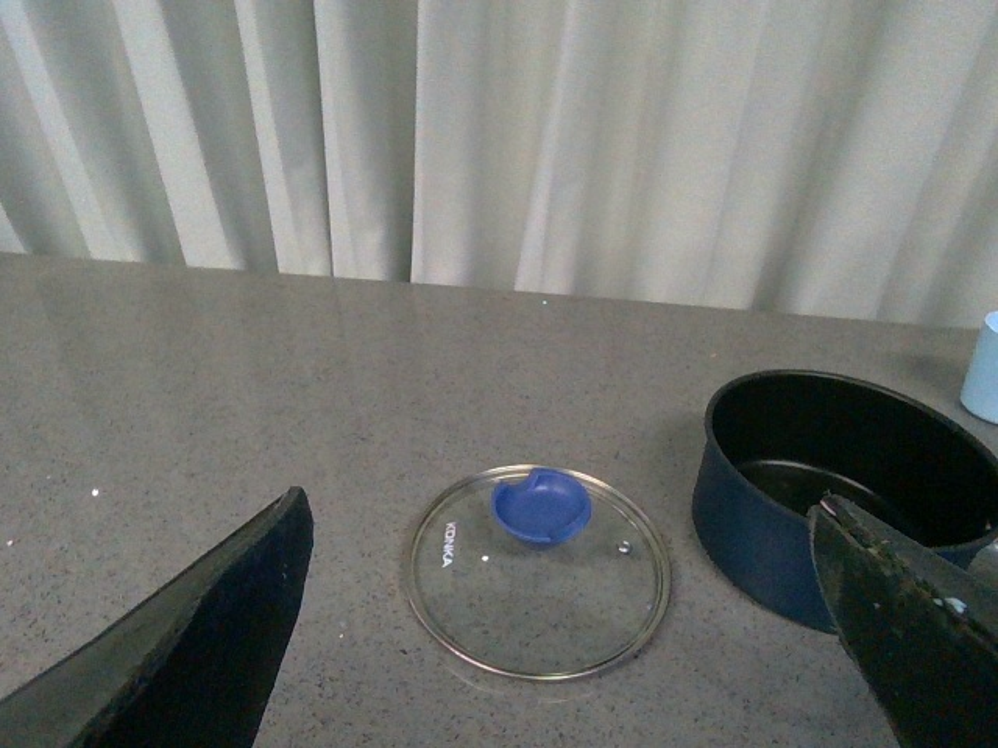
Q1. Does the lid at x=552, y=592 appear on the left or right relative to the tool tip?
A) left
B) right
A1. B

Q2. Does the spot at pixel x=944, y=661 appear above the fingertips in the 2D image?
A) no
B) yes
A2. A

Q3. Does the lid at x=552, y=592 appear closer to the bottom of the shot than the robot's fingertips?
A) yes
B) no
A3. A

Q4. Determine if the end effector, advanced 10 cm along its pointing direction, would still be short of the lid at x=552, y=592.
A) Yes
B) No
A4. A

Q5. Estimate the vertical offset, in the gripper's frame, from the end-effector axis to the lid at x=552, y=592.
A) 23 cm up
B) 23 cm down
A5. B

